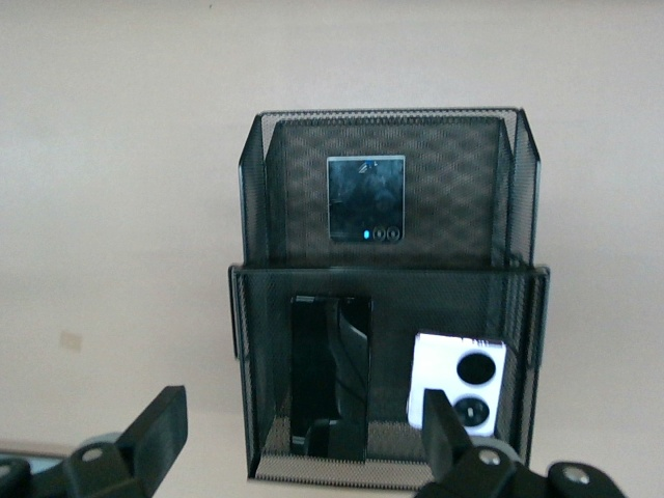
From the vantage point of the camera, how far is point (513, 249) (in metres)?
0.373

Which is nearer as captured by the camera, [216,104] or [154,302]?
[216,104]

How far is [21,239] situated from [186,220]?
22.3 centimetres

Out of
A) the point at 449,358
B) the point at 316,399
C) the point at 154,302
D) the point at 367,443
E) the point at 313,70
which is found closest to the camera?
the point at 449,358

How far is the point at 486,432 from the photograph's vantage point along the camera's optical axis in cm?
34.2

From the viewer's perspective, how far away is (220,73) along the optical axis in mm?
445

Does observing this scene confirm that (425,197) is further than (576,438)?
No

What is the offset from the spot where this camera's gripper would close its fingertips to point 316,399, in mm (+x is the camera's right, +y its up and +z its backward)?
(-5, -76, -202)

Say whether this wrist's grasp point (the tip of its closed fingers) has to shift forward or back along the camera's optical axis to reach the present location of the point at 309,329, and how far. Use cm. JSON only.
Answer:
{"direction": "forward", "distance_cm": 18.7}

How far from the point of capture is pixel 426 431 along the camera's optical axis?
139 mm

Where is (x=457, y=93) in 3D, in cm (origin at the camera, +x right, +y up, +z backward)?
(13.1, 16.8, -42.7)

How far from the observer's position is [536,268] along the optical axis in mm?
315

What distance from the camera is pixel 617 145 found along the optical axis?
16.60 inches

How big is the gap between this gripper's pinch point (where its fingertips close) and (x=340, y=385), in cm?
20.5

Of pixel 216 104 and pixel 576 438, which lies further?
pixel 576 438

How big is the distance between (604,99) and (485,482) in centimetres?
45.6

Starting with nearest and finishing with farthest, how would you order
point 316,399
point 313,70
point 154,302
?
1. point 316,399
2. point 313,70
3. point 154,302

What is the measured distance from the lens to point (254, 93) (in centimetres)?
44.6

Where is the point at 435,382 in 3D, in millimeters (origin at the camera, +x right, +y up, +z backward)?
(86, -112, -341)

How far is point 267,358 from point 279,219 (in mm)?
158

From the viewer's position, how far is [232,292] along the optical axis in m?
0.346

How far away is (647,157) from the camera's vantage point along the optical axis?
0.421 meters

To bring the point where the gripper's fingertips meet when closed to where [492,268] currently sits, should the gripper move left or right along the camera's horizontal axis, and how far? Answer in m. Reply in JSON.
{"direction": "right", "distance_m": 0.136}

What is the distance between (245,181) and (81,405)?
0.432m

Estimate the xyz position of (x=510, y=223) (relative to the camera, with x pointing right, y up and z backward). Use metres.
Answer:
(0.169, 0.026, -0.384)

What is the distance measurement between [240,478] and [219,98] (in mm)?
494

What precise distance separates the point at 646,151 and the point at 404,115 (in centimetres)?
25.9
